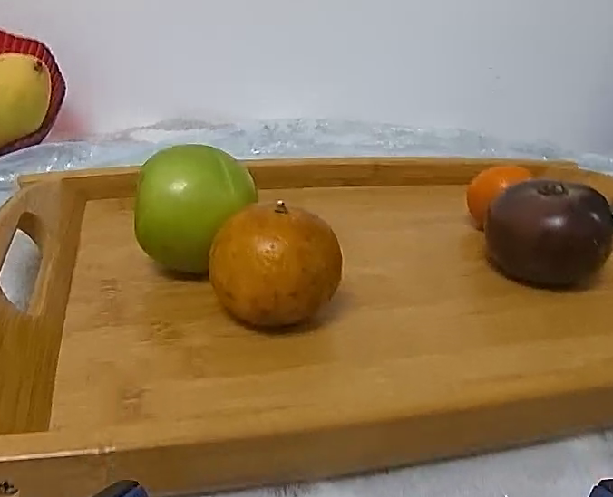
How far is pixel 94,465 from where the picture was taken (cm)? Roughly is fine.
18 cm
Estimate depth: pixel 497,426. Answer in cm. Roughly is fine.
22 cm
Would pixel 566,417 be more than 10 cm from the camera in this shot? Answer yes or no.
yes
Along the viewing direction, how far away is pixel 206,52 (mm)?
711 mm
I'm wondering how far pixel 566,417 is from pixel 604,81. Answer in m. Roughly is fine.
0.70 m
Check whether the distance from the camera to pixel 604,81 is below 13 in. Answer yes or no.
no
